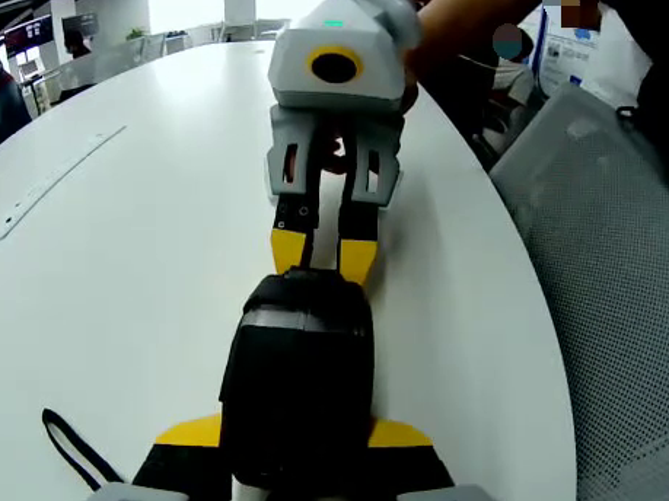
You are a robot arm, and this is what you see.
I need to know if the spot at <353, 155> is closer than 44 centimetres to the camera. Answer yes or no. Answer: yes
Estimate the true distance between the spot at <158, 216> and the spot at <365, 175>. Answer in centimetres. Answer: about 19.1 centimetres
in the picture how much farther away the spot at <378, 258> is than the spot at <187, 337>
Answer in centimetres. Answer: about 7.0 centimetres
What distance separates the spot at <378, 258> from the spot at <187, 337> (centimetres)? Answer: about 15.0 centimetres
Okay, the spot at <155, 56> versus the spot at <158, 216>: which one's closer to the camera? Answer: the spot at <158, 216>
